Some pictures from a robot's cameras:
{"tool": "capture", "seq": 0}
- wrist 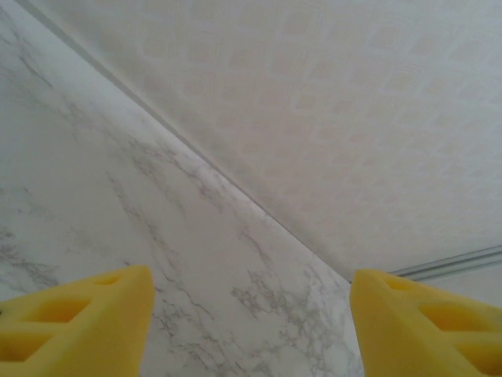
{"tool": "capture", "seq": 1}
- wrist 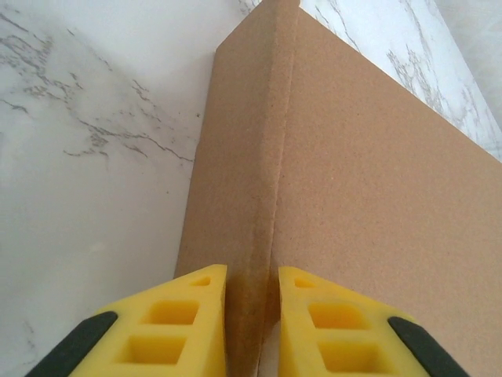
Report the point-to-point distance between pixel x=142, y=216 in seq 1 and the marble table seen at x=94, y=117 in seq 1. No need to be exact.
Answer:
4 cm
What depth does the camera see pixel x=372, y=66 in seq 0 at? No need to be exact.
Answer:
35 cm
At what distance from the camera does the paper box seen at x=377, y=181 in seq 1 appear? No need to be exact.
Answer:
15 cm
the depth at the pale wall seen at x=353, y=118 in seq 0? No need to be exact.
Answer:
41 cm
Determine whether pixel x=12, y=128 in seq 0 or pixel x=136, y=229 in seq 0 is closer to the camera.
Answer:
pixel x=12, y=128 in seq 0
